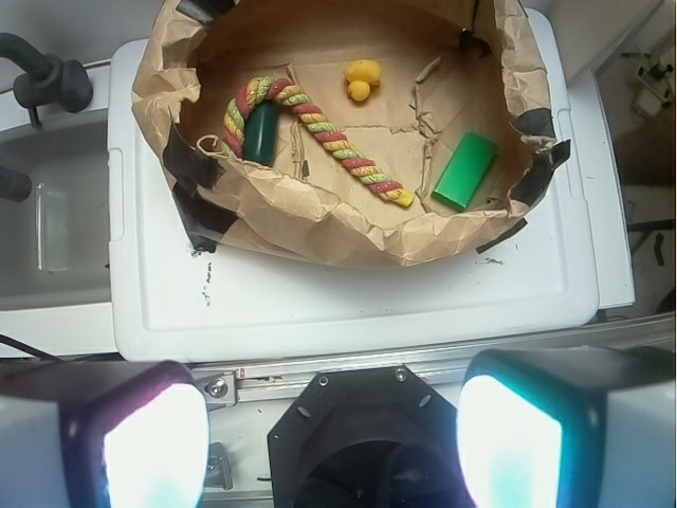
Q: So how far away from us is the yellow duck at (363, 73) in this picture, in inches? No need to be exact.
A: 11 inches, roughly.
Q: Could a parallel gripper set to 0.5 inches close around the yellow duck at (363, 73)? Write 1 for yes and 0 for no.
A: 0
